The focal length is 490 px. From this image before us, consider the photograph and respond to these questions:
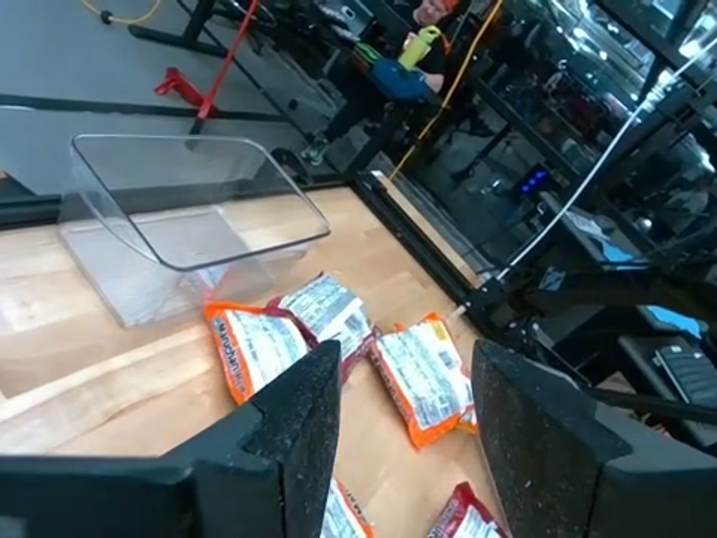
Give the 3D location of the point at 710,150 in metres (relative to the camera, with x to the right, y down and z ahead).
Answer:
(0.883, -0.298, 1.204)

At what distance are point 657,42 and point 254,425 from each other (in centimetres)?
360.7

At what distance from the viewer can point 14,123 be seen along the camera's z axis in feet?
5.258

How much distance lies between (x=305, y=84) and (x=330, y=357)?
3.559 metres

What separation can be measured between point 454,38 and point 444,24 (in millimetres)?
129

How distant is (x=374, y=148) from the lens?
2400 mm

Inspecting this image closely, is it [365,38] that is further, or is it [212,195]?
[365,38]

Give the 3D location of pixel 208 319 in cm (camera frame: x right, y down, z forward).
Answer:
(-14.9, 5.0, 48.0)

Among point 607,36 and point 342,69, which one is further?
point 607,36

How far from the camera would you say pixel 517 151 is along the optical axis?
3356 mm

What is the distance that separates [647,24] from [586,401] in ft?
12.028

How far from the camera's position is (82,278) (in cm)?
42.4

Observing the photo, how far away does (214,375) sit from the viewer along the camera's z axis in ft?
1.456

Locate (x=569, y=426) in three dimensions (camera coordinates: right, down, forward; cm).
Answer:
(2.9, 2.2, 6.6)

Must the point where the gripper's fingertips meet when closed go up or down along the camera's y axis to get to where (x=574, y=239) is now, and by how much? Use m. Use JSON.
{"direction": "up", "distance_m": 0.088}

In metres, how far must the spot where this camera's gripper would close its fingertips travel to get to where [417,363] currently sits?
0.473

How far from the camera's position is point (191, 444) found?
61 mm

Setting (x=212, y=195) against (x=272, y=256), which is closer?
(x=272, y=256)

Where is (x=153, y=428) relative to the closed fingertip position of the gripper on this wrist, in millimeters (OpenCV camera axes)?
(-171, 104, 266)

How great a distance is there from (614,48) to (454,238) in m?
1.550

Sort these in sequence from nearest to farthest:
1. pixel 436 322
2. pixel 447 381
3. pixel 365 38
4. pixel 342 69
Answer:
pixel 447 381
pixel 436 322
pixel 365 38
pixel 342 69

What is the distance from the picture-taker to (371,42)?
2.132 meters

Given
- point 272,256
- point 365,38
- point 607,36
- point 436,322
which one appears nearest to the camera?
point 272,256

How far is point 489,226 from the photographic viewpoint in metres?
3.530

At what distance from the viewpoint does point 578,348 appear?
124.8cm

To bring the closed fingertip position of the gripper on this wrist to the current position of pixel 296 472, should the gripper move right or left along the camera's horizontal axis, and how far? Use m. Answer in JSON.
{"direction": "left", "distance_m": 0.019}

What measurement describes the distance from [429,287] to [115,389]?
0.564 m
